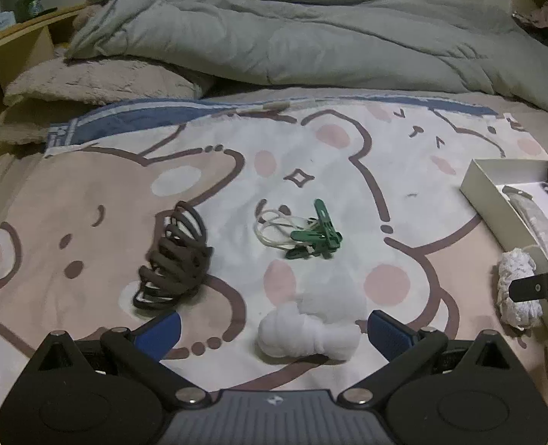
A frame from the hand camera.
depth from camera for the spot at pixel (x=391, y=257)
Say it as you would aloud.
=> Two hundred forty-nine millimetres.
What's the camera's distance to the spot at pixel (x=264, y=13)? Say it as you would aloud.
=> Five hundred fifty millimetres.
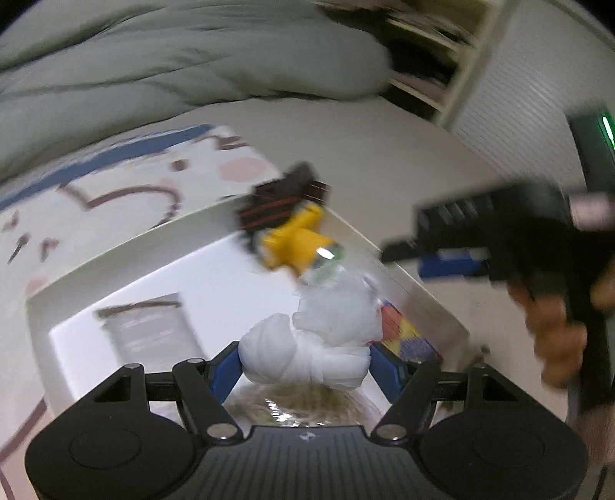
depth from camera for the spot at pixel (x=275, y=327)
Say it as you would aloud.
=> One hundred thirty-five millimetres.
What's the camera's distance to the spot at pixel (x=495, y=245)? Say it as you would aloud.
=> One hundred twenty-two millimetres.
